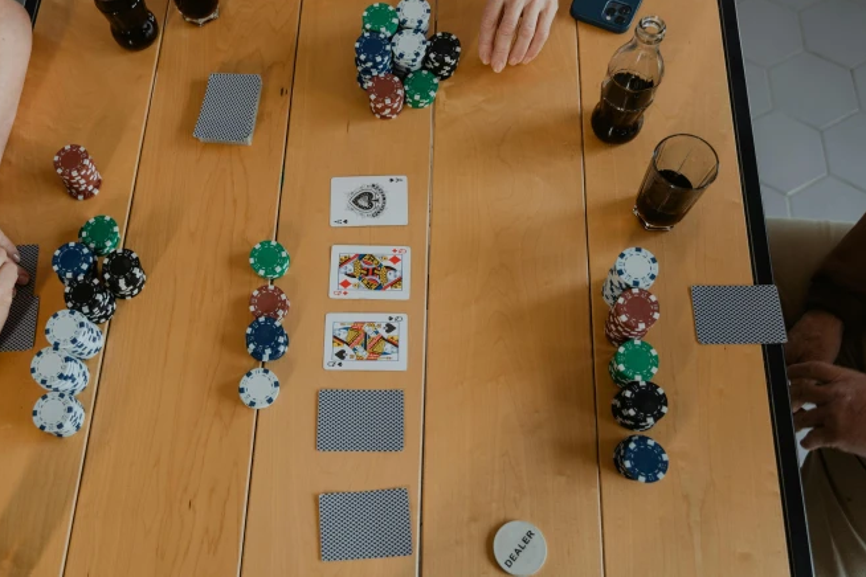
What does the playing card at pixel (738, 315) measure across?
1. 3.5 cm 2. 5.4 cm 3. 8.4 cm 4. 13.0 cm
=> 2.
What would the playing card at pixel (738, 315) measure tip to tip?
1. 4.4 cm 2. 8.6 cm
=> 2.
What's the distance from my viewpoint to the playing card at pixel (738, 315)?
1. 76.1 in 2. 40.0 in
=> 2.
